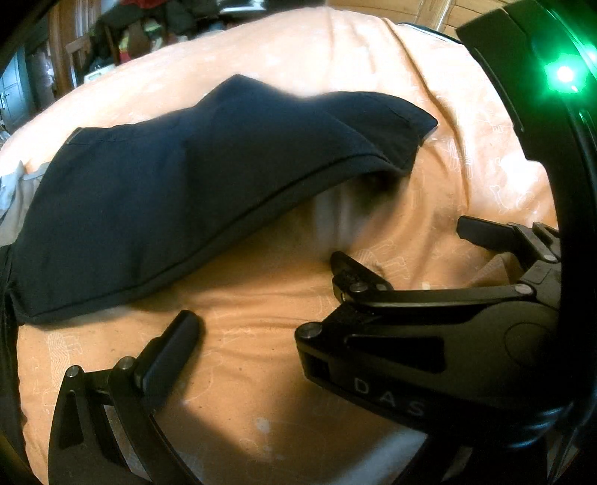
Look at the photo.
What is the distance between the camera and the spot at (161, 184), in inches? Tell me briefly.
From where the picture was taken, the spot at (161, 184) is about 5.5 in away.
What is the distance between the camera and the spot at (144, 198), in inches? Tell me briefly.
From where the picture was taken, the spot at (144, 198) is about 5.4 in away.
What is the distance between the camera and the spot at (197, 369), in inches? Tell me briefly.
From where the picture was taken, the spot at (197, 369) is about 4.3 in away.
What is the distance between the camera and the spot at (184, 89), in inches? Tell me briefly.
From where the picture was taken, the spot at (184, 89) is about 8.8 in away.
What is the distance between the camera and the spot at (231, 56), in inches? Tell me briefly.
From where the picture was taken, the spot at (231, 56) is about 10.4 in away.
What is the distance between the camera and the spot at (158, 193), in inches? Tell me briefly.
From where the picture was taken, the spot at (158, 193) is about 5.4 in away.
